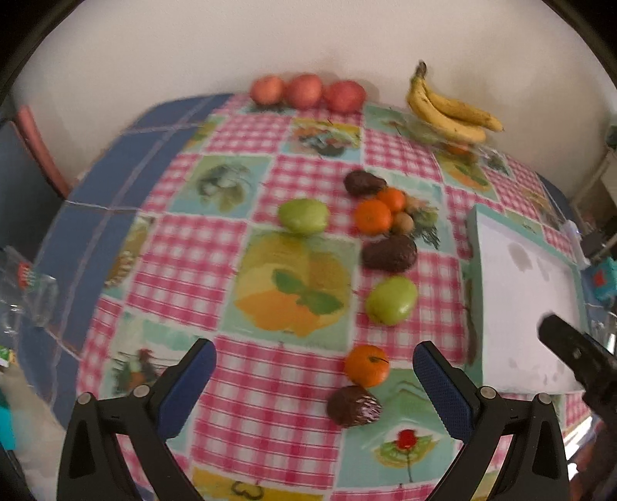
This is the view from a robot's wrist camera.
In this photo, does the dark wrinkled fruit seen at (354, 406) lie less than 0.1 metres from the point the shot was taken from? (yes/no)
No.

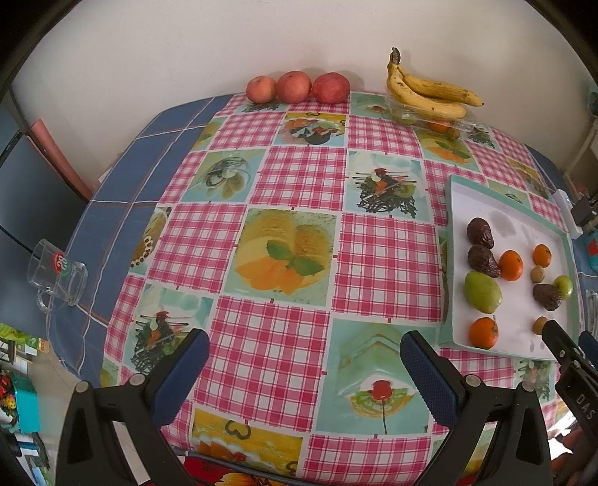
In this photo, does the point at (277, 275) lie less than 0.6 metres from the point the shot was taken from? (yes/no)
Yes.

